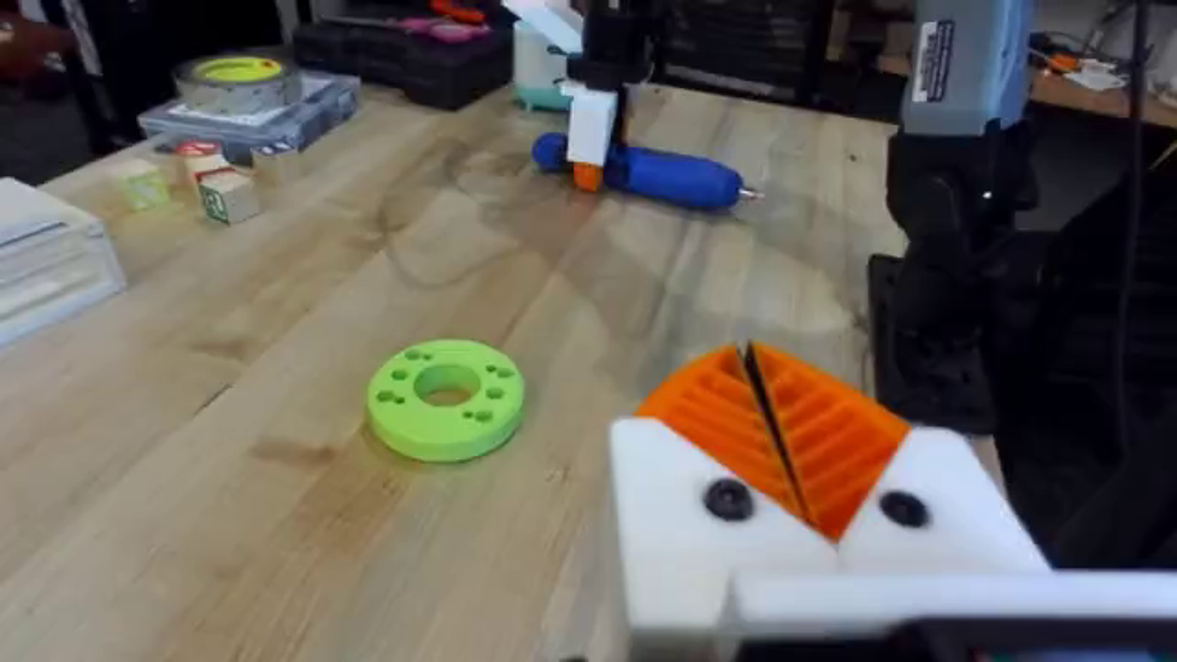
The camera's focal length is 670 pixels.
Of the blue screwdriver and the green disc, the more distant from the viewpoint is the blue screwdriver.
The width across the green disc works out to 0.086 metres.
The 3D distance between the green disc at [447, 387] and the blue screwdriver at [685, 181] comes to 0.321 metres.
